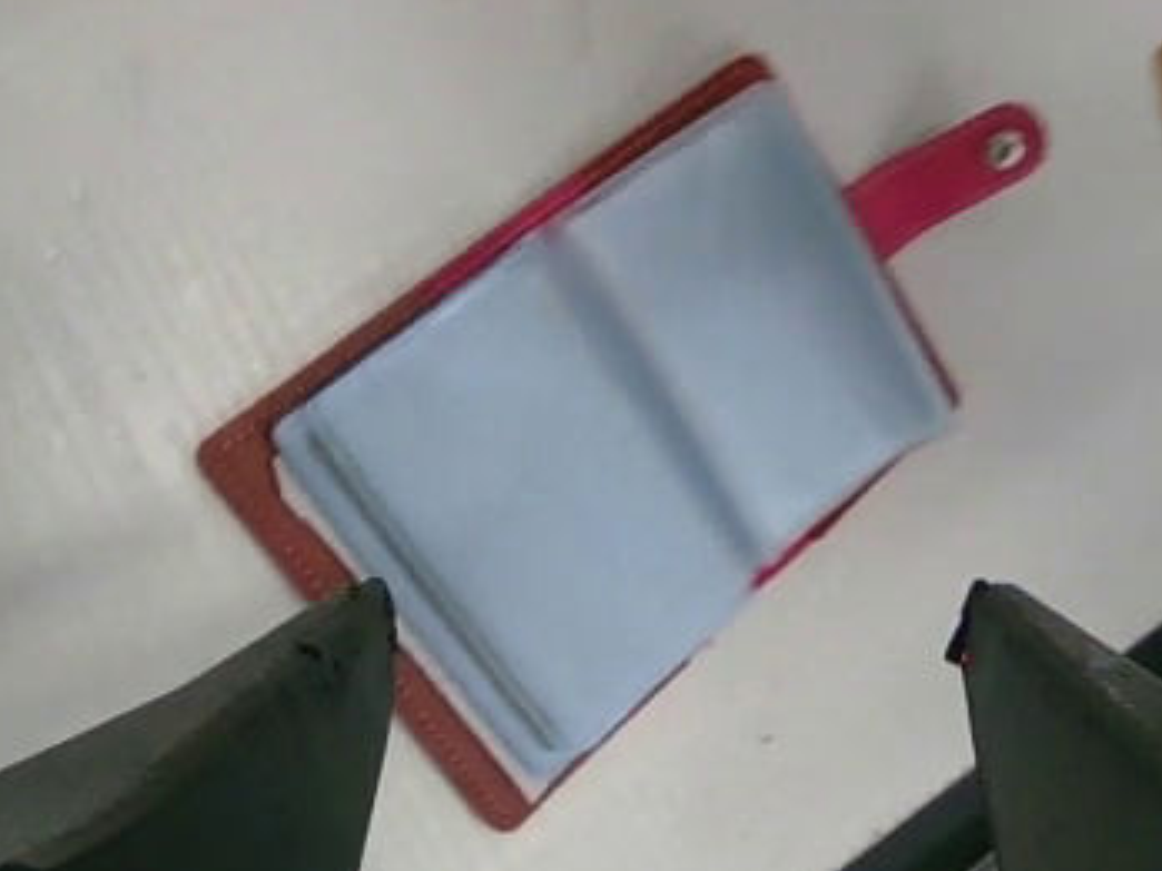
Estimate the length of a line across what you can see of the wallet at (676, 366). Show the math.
Real size ≈ 10.0 cm
Endpoints: (540, 197), (812, 534)
Size in the image = √((812 − 540)² + (534 − 197)²) = 433 px
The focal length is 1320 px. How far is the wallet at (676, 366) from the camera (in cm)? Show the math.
Distance = focal length × real size ÷ size in the image = 1320 × 10.0 ÷ 433 = 30.5 cm
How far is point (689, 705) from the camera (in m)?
0.30
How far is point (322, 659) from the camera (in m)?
0.12
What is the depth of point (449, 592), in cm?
26.9
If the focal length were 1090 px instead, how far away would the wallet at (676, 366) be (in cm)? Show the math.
Distance = focal length × real size ÷ size in the image = 1090 × 10.0 ÷ 433 = 25.2 cm
